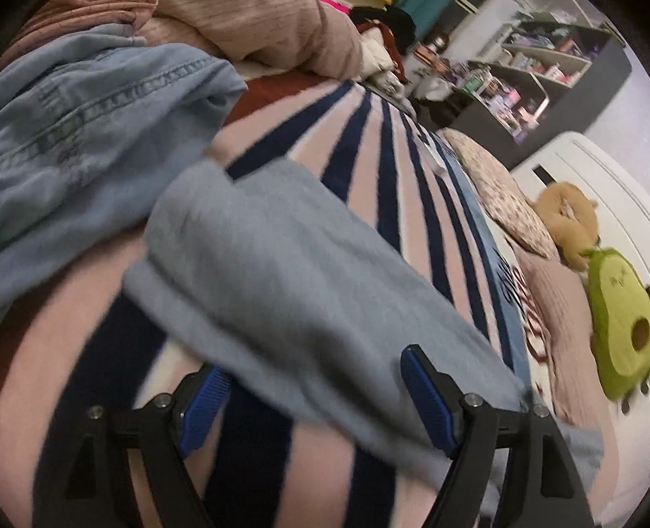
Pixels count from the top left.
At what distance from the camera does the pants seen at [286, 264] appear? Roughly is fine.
105 mm
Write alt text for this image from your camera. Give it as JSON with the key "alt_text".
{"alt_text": "An open two-fingered gripper with blue pads above clothes lying on a striped bedspread, with pillows, plush toys and cluttered shelves in the background."}
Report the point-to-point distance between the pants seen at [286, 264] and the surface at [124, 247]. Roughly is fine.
86 mm
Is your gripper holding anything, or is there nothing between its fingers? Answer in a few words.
Nothing gripped; the fingers are open
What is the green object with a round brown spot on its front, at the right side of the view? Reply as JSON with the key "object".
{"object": "avocado plush toy"}
